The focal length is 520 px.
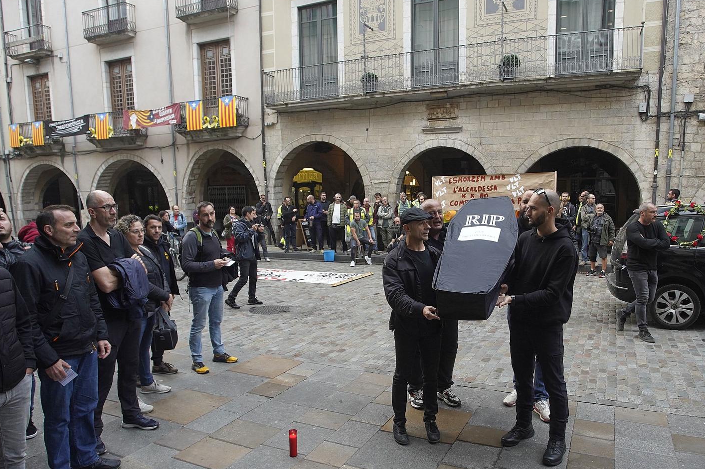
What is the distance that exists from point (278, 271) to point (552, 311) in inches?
429

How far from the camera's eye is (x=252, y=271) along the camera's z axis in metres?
9.69

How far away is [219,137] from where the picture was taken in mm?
19236

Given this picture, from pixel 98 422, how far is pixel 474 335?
191 inches

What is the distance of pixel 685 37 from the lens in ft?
40.9

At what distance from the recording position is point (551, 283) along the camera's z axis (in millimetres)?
3672

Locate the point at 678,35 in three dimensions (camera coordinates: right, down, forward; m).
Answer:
(7.98, -4.87, 12.48)

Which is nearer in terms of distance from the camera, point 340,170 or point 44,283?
point 44,283

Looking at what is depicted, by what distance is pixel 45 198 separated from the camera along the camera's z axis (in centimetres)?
2774

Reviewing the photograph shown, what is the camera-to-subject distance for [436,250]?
13.8ft

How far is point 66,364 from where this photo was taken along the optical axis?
137 inches

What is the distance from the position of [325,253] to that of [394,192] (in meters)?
3.02

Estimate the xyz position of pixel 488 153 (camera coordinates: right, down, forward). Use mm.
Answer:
(3987, -2332, 14982)

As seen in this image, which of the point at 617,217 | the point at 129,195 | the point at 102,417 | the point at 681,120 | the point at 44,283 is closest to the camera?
the point at 44,283

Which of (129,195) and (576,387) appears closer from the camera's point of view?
(576,387)

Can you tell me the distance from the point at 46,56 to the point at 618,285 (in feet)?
79.1

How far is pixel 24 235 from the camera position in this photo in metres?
5.86

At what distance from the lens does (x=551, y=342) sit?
375 cm

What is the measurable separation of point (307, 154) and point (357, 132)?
386 cm

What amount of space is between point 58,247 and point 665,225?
25.0 feet

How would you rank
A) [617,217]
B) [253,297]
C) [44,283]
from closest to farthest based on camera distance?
[44,283] < [253,297] < [617,217]

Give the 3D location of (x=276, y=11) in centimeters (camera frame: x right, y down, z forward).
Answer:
(-249, -744, 1814)

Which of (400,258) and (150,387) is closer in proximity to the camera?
(400,258)
